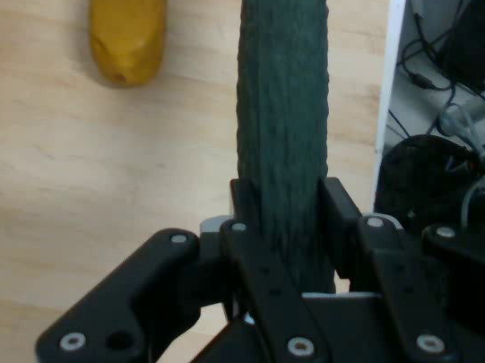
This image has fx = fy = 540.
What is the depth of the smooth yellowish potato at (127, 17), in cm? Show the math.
Real size ≈ 4.9 cm
Opposite edges: (89, 17), (166, 17)
Size in the image = 166 - 89 = 77 px
Distance = focal length · real size / size in the image = 540 · 4.9 / 77 = 34.4 cm
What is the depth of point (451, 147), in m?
0.85
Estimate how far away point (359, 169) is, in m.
0.38
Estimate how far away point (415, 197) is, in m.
0.83
